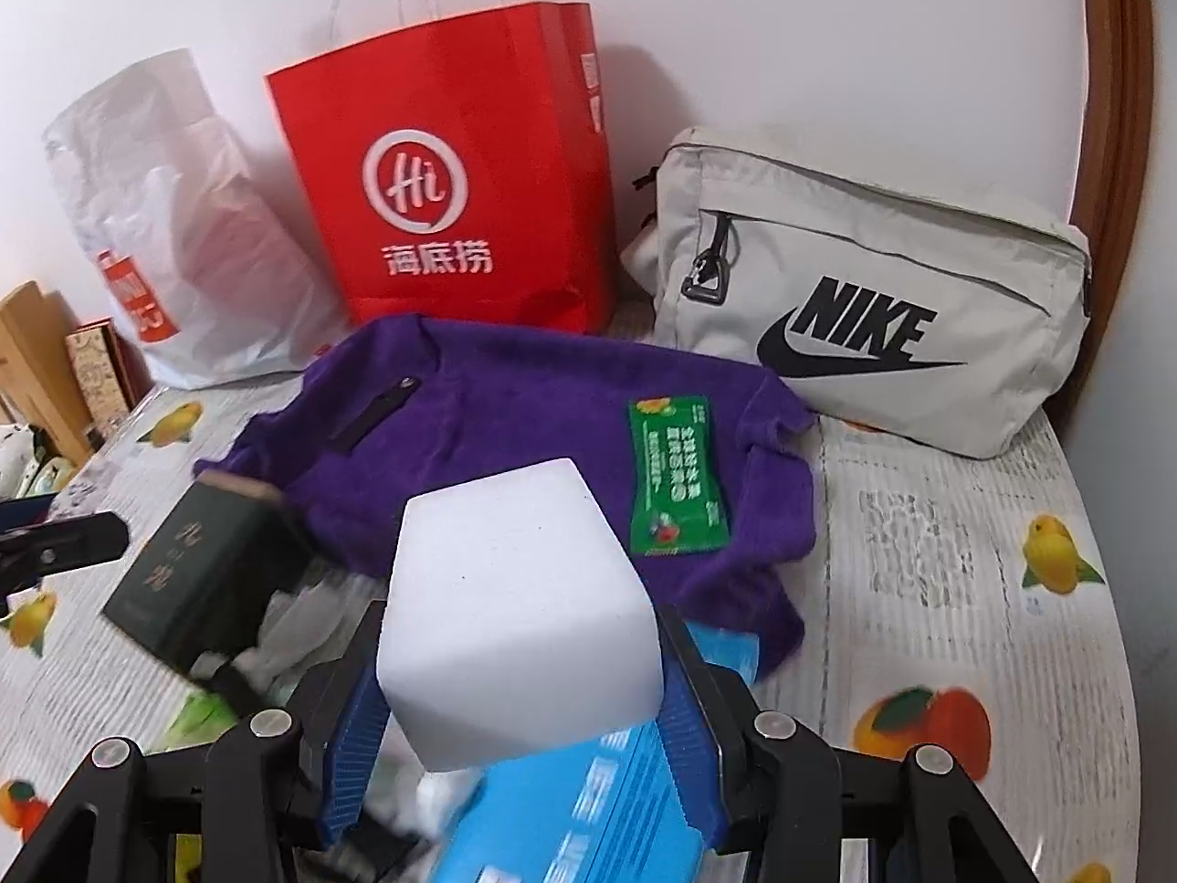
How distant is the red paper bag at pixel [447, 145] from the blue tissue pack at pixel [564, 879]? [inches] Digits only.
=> 16.1
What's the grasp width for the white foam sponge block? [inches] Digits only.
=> 2.0
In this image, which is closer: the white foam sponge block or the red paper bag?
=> white foam sponge block
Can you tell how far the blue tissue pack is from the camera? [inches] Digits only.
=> 5.9
